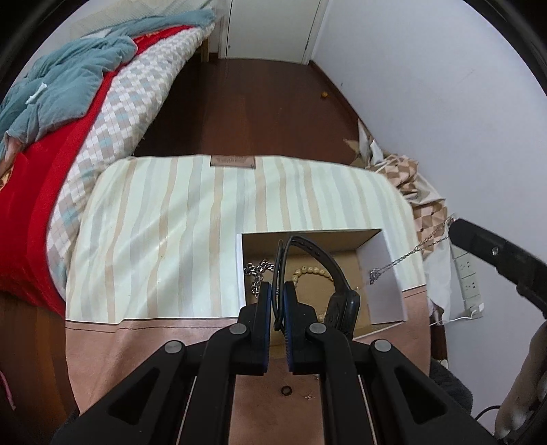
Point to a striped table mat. (164, 233)
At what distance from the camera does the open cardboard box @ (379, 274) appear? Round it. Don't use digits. Twenty-four centimetres.
